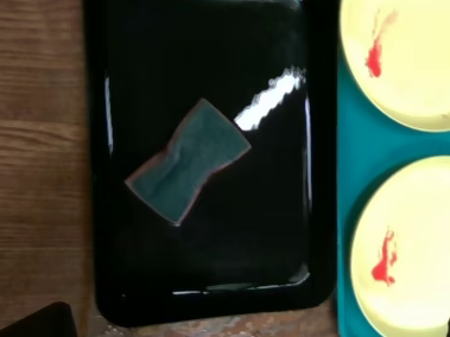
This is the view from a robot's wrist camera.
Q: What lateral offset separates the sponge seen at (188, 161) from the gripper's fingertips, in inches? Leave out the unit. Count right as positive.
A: -2.3
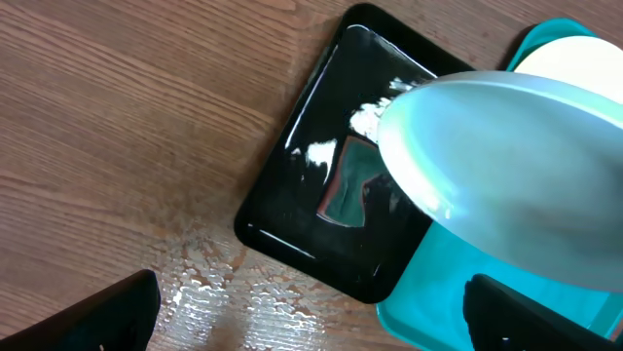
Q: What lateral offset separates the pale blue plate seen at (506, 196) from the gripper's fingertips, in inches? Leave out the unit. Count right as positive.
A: 5.7
